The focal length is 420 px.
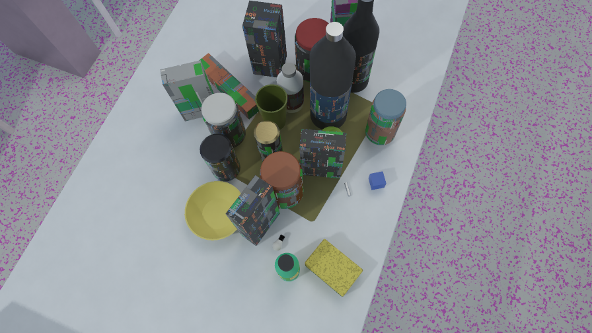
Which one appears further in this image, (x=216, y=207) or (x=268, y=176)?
(x=216, y=207)

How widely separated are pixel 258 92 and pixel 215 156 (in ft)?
0.58

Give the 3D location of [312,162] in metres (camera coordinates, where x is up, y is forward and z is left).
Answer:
(0.009, 0.887, -0.035)

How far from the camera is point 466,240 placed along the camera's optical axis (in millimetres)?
1559

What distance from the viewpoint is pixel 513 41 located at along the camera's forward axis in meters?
1.86

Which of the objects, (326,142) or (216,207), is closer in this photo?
(326,142)

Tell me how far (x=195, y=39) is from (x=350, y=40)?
17.95 inches

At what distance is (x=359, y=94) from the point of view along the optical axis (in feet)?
3.41

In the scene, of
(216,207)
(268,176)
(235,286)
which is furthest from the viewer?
(216,207)

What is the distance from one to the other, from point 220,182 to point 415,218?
91.9 cm

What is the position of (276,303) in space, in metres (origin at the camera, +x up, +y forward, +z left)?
(-0.281, 0.871, 0.040)

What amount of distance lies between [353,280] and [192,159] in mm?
456

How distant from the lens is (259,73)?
1.06 m

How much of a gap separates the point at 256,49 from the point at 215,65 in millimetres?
128

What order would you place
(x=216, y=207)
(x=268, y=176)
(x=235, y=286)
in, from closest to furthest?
(x=268, y=176) < (x=235, y=286) < (x=216, y=207)

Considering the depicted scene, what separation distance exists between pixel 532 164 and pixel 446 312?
67.6cm

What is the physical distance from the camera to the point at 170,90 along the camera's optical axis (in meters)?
0.90

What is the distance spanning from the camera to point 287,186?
0.81 metres

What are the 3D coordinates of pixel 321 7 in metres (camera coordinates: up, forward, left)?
(0.426, 1.138, -0.068)

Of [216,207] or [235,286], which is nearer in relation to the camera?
[235,286]

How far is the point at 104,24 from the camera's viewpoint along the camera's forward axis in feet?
6.49

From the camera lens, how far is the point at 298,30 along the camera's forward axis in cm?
94.2

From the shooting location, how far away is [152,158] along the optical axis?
999 millimetres
